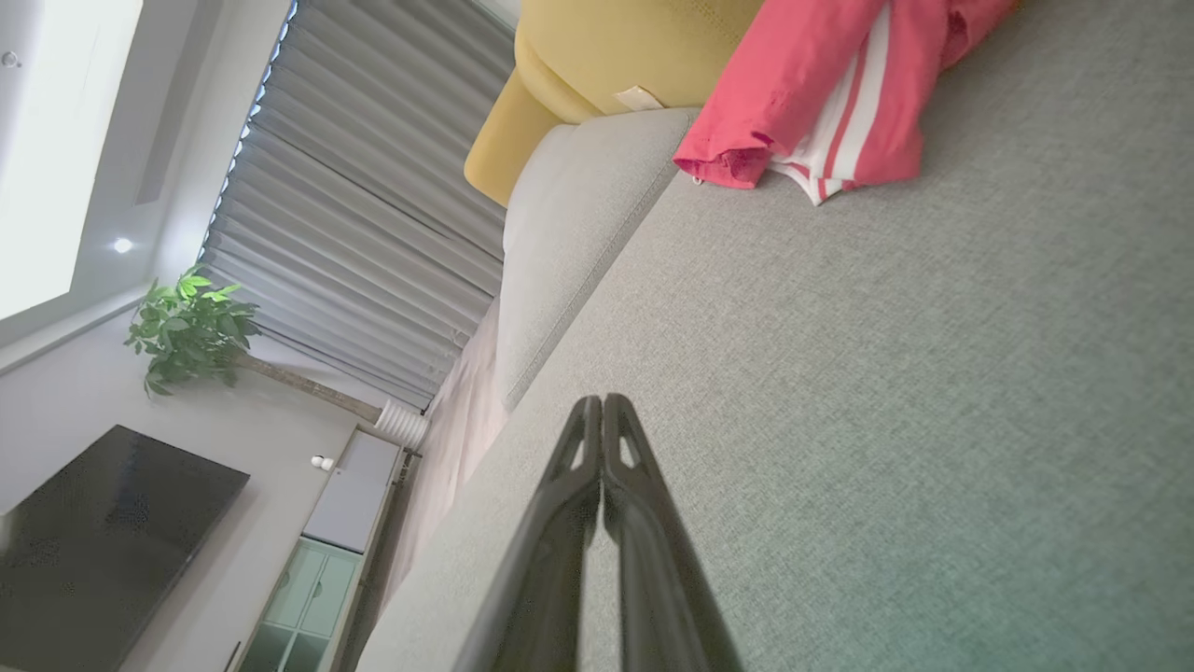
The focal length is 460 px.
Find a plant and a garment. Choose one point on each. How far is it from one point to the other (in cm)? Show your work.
Plant: pixel (191, 330), depth ≈ 288.0 cm
Garment: pixel (821, 85), depth ≈ 18.0 cm
Gap across the image ≈ 271.3 cm
Depth gap = 288.0 - 18.0 = 270.0 cm
Straight-line distance = √(gap across the image² + depth gap²) = √(271.3² + 270.0²) = 382.8 cm
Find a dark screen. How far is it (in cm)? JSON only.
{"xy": [104, 541], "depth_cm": 191.7}
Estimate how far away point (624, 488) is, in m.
0.08
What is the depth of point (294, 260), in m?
3.62
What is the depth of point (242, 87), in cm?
302.3
